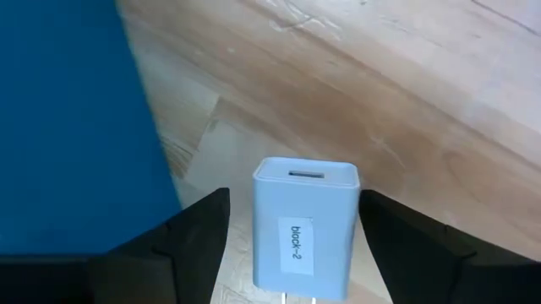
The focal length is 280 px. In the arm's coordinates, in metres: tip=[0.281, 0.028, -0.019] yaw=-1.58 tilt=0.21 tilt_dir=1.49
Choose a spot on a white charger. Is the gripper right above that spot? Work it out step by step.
White charger: pixel (307, 189)
Spot straight below the gripper: (296, 200)
Error right in the picture ~ 0.005 m
Error up in the picture ~ 0.015 m
Picture right, in the arm's axes = (cos(yaw), sin(yaw)) = (cos(-1.58), sin(-1.58)) = (-0.009, -1.000)
Picture up, in the arm's axes = (-sin(yaw), cos(yaw)) = (1.000, -0.009)
Move = error right * picture right + error up * picture up = 0.005 * (-0.009, -1.000) + 0.015 * (1.000, -0.009) = (0.015, -0.005) m
New position = tip + move = (0.281, 0.028) + (0.015, -0.005) = (0.296, 0.023) m
Length of the move = sqrt(0.015**2 + (-0.005)**2) = 0.016 m
Lined up (within 0.02 m)? 0.016 < 0.02, so yes
